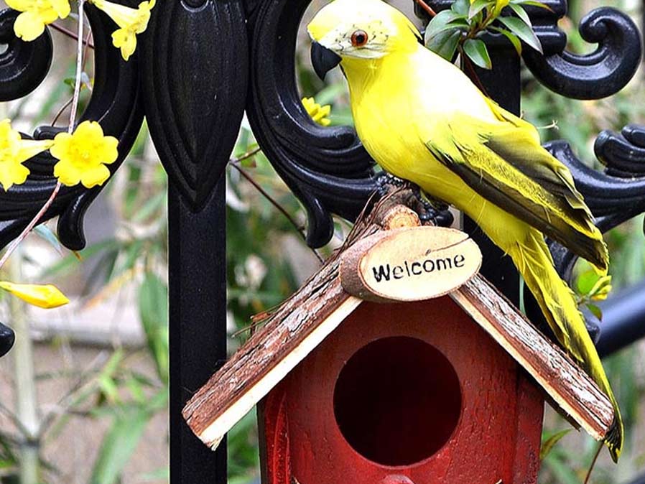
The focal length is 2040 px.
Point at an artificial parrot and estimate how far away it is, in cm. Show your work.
Pixel: (466, 157)
Edges: (335, 2), (621, 444)
Apparent size = √((621 − 335)² + (444 − 2)²) = 526 px
Real size ≈ 24.4 cm
Depth = focal length × real size ÷ apparent size = 2040 × 24.4 ÷ 526 = 94.6 cm
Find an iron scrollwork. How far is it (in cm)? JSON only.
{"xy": [616, 62], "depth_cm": 102.2}
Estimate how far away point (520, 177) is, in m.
0.942
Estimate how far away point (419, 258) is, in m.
0.932
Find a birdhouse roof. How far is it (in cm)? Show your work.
Pixel: (326, 319)
Edges: (192, 396), (564, 353)
Apparent size = √((564 − 192)² + (396 − 353)²) = 374 px
Real size ≈ 17.8 cm
Depth = focal length × real size ÷ apparent size = 2040 × 17.8 ÷ 374 = 97.1 cm
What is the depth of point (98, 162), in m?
0.935
